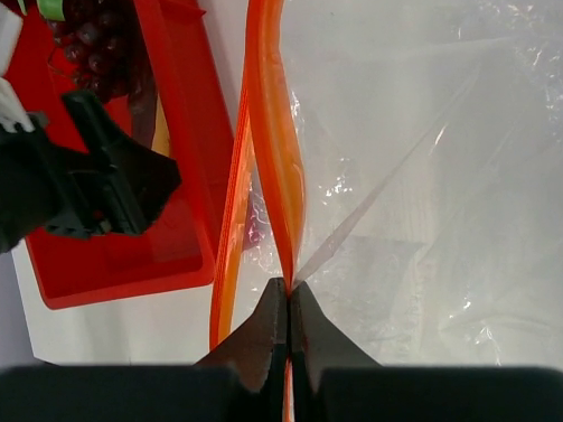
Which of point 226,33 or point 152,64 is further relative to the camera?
point 226,33

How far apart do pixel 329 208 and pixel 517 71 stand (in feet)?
0.513

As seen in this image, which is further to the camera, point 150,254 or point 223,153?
point 150,254

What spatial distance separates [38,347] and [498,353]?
0.702 metres

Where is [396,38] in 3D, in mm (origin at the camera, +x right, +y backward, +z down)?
(76, -292, -114)

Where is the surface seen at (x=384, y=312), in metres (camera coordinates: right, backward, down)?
(0.078, -0.328, 0.078)

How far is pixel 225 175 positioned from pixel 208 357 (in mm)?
286

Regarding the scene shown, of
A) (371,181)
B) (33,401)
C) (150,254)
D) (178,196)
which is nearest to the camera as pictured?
(33,401)

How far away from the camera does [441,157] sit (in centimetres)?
28.6

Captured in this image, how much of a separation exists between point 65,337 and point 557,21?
2.263 feet

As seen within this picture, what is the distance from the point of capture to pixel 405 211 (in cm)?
30.6

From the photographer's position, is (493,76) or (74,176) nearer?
(493,76)

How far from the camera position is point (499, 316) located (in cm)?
27.8

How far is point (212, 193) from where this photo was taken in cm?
33.9

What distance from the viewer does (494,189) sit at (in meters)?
0.270

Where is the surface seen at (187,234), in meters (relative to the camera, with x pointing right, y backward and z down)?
(-0.094, -0.443, 0.024)

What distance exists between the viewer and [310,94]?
337 millimetres

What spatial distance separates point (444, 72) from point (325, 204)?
0.127 m

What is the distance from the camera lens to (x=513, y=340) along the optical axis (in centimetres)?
27.5

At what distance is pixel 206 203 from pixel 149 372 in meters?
0.293

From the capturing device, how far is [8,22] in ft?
0.808

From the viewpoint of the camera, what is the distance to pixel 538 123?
0.250 metres

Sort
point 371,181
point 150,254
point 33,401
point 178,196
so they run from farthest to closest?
point 150,254, point 178,196, point 371,181, point 33,401
